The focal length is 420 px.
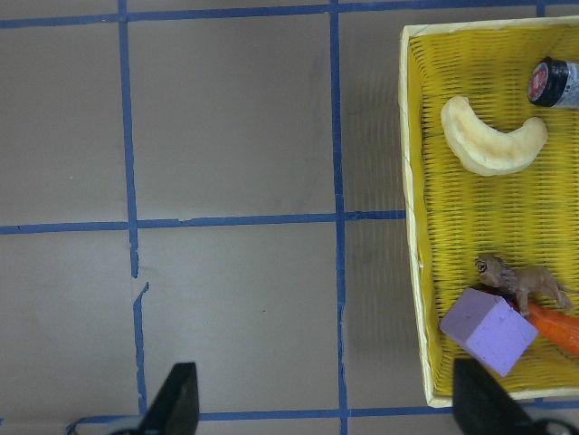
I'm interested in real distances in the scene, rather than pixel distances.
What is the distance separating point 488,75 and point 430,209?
163 mm

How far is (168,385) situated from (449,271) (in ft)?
1.37

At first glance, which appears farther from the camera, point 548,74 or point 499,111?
point 499,111

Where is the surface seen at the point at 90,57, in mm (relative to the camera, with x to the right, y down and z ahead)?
(-229, -184, 479)

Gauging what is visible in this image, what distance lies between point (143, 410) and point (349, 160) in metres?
0.39

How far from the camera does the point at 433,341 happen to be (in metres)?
0.45

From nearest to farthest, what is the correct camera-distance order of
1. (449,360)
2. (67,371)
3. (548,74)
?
(548,74), (449,360), (67,371)

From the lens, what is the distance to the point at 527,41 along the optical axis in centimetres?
43.4

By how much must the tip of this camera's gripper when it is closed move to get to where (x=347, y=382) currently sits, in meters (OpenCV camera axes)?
(0.056, 0.138, 0.342)

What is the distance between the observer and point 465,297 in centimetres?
46.8

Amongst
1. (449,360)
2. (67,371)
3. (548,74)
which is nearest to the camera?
(548,74)

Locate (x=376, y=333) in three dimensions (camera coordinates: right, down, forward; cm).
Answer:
(10.2, 13.5, 49.8)

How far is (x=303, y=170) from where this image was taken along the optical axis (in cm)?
48.5

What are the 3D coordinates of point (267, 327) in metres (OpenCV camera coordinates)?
(-0.028, 0.129, 0.499)

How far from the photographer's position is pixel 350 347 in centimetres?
49.9

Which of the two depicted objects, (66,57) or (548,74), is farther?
(66,57)

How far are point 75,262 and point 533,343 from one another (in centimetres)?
54.3

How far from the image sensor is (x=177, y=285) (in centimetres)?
49.7

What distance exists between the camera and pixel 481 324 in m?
0.42

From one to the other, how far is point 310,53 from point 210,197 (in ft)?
0.66

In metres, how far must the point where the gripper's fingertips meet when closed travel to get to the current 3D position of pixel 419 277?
0.28

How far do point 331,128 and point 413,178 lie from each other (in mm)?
114

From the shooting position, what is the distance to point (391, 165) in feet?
1.58

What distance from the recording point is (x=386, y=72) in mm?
475

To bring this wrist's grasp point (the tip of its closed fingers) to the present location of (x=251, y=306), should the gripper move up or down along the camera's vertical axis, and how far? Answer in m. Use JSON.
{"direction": "down", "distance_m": 0.046}

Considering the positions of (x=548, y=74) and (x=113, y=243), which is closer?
(x=548, y=74)

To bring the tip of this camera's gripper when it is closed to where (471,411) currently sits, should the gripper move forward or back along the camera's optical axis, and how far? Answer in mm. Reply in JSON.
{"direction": "back", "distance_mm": 30}
